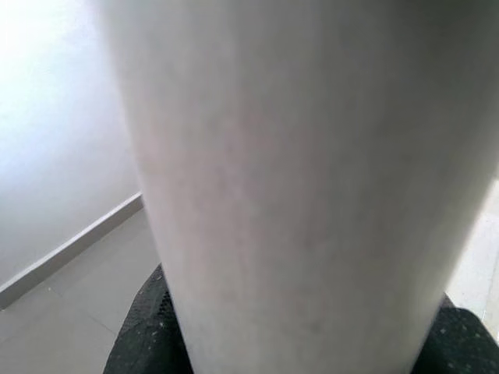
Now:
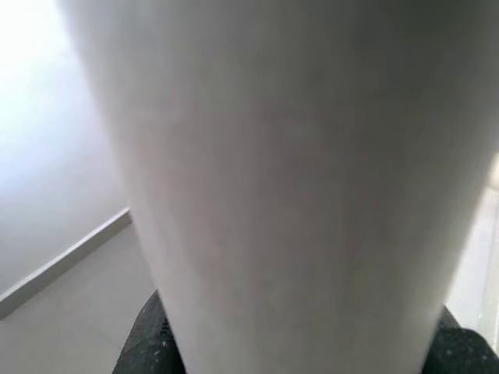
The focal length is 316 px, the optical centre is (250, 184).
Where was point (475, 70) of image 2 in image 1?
out of view
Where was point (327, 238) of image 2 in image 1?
out of view
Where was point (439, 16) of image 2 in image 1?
out of view
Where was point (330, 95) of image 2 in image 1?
out of view
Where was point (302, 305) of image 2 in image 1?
out of view
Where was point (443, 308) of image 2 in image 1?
on the gripper
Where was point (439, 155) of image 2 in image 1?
out of view
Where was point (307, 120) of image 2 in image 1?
out of view
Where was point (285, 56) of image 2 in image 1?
out of view
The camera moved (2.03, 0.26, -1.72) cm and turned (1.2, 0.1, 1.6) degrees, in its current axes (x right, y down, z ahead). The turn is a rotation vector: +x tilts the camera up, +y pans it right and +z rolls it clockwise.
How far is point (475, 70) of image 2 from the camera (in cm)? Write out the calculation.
Same point in image 1: out of view, so can't triangulate
Depth ≈ 5.2 cm
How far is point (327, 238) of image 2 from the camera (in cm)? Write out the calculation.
Same point in image 1: out of view, so can't triangulate
Depth ≈ 5.2 cm
